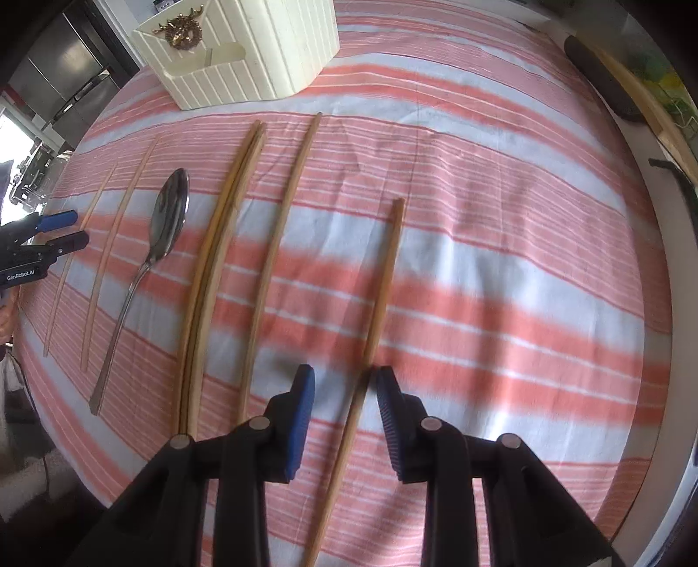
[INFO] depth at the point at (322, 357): 4.9 inches.
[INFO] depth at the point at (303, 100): 6.5 inches.
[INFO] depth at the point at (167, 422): 4.9 inches.
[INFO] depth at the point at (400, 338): 4.9 inches.
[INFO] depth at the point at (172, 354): 5.2 inches.
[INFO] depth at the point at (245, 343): 5.1 inches.
